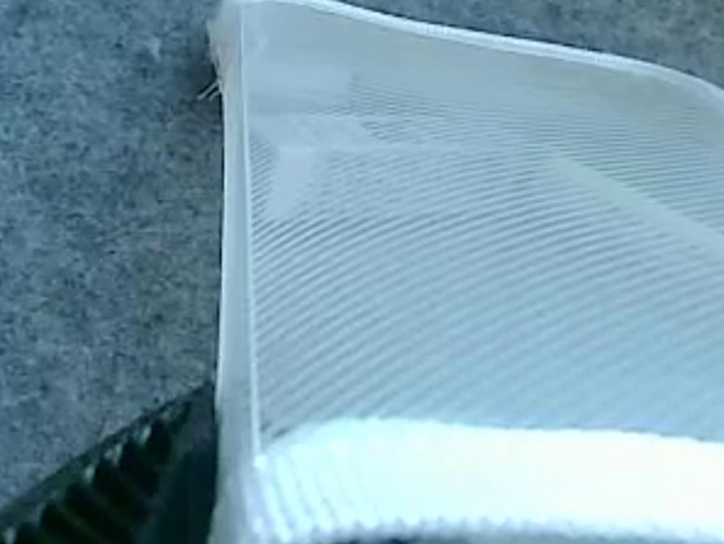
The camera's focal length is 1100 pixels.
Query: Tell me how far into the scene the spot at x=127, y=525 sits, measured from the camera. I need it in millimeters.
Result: 111 millimeters
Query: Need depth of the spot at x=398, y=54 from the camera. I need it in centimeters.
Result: 27.8 centimeters
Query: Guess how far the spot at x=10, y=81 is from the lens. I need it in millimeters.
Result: 276 millimeters
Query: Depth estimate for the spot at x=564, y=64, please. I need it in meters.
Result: 0.299 meters
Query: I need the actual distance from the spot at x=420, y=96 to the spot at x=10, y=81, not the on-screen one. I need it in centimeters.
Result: 10.5 centimeters
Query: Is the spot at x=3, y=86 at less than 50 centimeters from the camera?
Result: yes
